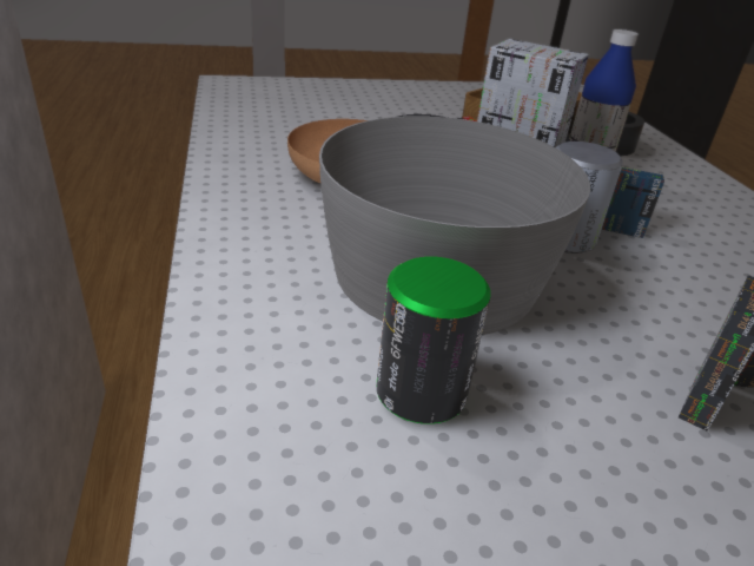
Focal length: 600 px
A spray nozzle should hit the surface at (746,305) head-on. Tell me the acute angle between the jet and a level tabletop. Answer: 90°.
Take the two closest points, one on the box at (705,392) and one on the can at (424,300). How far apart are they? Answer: 17.2 centimeters.
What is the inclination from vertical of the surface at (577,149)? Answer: 90°.
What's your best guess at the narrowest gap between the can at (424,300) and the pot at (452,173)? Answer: 2.0 centimeters.
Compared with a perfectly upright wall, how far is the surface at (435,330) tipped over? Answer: 0°.
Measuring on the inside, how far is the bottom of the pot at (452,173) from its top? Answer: 12.4 centimeters.
